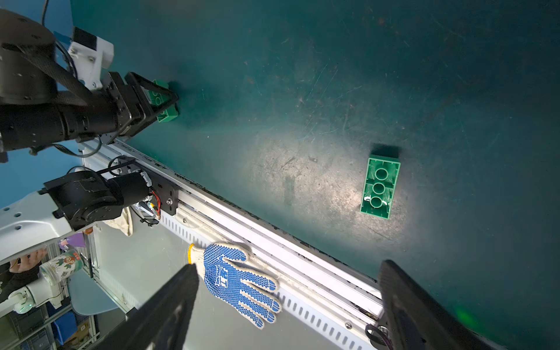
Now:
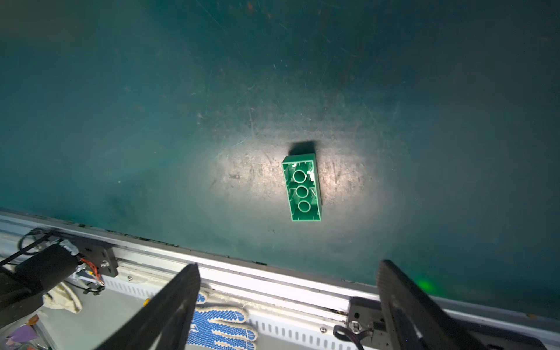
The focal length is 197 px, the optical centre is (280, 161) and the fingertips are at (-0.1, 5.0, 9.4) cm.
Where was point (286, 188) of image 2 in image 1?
[365, 181]
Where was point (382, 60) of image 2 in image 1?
[494, 94]
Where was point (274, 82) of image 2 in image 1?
[381, 88]
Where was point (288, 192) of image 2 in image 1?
[366, 185]
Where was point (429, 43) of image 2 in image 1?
[548, 89]
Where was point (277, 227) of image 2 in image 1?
[336, 216]
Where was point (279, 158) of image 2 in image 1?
[361, 155]
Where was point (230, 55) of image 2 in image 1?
[348, 57]
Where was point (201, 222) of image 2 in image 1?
[266, 190]
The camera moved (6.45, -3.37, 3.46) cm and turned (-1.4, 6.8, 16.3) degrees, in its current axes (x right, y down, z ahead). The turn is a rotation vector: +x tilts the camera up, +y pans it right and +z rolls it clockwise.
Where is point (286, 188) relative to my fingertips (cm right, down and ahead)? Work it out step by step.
Same point in image 1: (365, 181)
Lens distortion: small
With the camera's turn undone = (365, 181) rotated by (1.4, -6.8, -16.3) degrees = (340, 155)
Disparity in x = 340 − 286 = 54 px
Pixels from centre = 340 − 280 = 60 px
Depth = (focal length × move right − pixels from centre × move ahead) ÷ disparity = (197 × 6.45 − 60 × 3.46) ÷ 54 = (1270.65 − 207.6) ÷ 54 = 1063.05 ÷ 54 = 19.7 cm
Right of the camera ≈ 0.6 cm
Down from the camera ≈ 2.5 cm
From the fingertips = (right, down, depth) − fingertips = (0.6, 2.5, 19.7) − (-0.1, 5.0, 9.4) = (0.7, -2.5, 10.3) cm
Would closing now pinch that exact spot? no
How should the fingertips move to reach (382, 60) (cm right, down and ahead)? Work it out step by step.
Same point in image 1: (494, 94)
Lens distortion: small
With the camera's turn undone = (494, 94) rotated by (1.4, -6.8, -16.3) degrees = (427, 47)
Disparity in x = 427 − 382 = 45 px
Pixels from centre = 427 − 280 = 147 px
Depth = (focal length × move right − pixels from centre × move ahead) ÷ disparity = (197 × 6.45 − 147 × 3.46) ÷ 45 = (1270.65 − 508.62) ÷ 45 = 762.03 ÷ 45 = 16.9 cm
Right of the camera ≈ 8.8 cm
Down from the camera ≈ -8.1 cm
From the fingertips = (right, down, depth) − fingertips = (8.8, -8.1, 16.9) − (-0.1, 5.0, 9.4) = (8.9, -13.1, 7.5) cm
Would closing now pinch that exact spot? no
